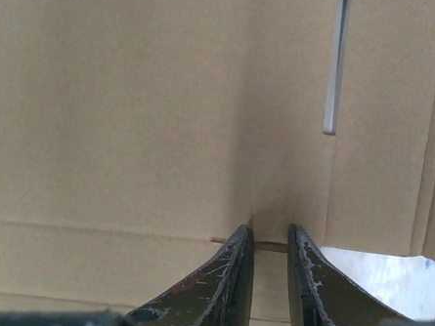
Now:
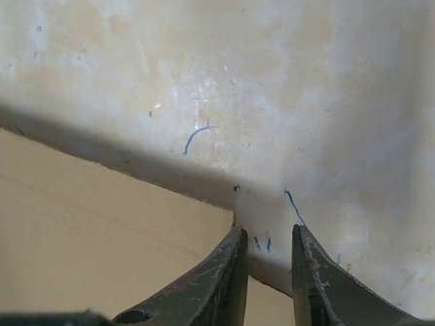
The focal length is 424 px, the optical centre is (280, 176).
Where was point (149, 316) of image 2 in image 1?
on the gripper
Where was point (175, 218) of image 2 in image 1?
hidden
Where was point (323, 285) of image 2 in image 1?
on the gripper
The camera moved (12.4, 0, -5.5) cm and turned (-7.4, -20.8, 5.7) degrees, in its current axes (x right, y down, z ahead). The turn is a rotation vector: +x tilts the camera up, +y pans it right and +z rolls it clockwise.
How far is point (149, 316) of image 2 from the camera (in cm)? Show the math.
In image 1: it moves with the camera, so can't triangulate
Depth ≈ 7.2 cm
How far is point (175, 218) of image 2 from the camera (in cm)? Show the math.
In image 1: hidden, so can't triangulate
Depth ≈ 18.7 cm
